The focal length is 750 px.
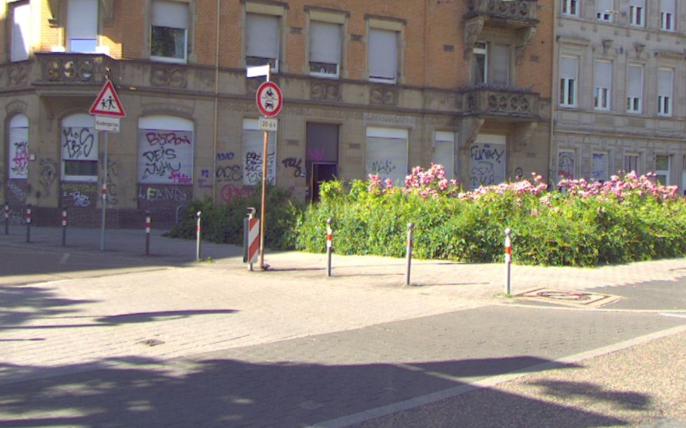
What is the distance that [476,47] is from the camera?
28085mm

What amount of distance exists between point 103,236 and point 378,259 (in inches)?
322

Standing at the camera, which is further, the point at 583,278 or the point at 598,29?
the point at 598,29

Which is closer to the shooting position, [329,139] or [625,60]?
[329,139]

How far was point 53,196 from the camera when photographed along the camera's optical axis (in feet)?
71.8

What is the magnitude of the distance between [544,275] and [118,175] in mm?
13652

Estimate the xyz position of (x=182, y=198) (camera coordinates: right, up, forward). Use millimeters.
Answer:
(-4976, 479, 22852)

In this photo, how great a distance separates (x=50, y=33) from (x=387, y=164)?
1196 cm

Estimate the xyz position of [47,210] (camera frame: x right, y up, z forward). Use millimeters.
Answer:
(-8837, 73, 21866)

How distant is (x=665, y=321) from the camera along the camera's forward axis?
29.4 feet

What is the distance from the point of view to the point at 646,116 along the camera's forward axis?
32.4m

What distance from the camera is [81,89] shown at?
20916 millimetres

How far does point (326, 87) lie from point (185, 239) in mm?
8971

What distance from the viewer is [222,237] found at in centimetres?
1773

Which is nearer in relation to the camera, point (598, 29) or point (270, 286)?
point (270, 286)

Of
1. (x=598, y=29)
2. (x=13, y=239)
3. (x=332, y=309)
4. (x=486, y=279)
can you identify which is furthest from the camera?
(x=598, y=29)

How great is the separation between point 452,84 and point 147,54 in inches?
441

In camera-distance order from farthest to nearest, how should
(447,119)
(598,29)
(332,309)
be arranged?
(598,29) → (447,119) → (332,309)

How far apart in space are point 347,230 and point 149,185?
28.1 ft

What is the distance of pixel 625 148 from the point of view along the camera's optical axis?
31915 mm

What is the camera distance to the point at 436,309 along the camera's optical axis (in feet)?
30.9

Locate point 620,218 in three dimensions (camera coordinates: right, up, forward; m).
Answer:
(5.94, -0.08, 16.68)

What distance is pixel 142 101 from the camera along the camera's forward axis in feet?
72.3
